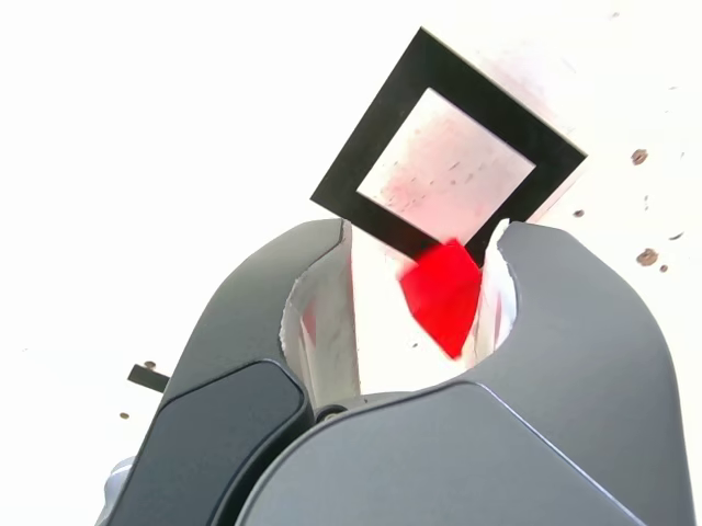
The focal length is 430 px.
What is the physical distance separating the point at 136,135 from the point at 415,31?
0.14m

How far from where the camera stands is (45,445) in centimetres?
34.6

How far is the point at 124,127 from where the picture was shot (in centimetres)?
21.0

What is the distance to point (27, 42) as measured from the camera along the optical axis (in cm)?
19.0

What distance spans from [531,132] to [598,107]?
0.104 ft

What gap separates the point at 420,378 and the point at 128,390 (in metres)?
0.21

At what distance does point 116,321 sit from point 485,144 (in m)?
0.25

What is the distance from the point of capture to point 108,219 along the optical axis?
237mm

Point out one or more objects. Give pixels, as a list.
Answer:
- red cube (443, 297)

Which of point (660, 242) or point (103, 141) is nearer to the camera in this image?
point (103, 141)

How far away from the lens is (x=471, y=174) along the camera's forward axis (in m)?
0.22

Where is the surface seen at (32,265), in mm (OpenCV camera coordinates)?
(-189, 1, 254)

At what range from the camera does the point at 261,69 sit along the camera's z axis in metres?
0.20

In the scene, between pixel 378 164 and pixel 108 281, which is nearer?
pixel 378 164

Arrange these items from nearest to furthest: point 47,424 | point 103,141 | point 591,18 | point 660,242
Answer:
1. point 591,18
2. point 103,141
3. point 660,242
4. point 47,424

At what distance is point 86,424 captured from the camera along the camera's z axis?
0.33 metres

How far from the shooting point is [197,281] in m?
0.26

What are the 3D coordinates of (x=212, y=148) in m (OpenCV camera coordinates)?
(-0.068, -0.058, 0.215)
